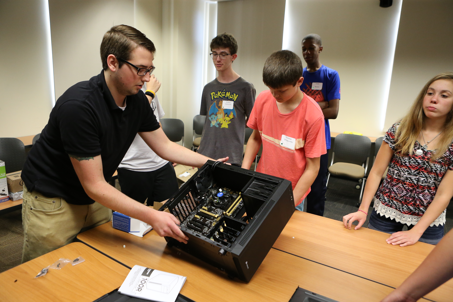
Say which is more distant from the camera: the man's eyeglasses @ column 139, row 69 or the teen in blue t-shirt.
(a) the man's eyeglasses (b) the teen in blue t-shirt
(b)
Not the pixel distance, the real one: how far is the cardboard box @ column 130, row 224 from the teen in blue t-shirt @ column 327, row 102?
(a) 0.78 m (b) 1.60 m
(b)
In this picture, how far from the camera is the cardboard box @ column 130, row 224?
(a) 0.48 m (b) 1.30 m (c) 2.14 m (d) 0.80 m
(b)
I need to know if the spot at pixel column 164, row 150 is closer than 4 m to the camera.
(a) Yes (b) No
(a)
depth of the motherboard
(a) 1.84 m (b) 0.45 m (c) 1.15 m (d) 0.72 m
(c)
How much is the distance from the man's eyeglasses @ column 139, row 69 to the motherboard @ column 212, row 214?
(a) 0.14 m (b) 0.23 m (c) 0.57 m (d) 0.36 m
(c)
